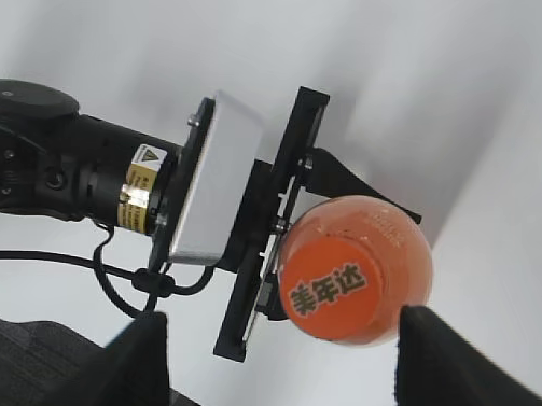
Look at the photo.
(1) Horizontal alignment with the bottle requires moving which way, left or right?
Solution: Right
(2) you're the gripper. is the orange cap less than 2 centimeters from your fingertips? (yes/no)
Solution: No
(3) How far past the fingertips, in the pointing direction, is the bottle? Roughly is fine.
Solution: 3 centimeters
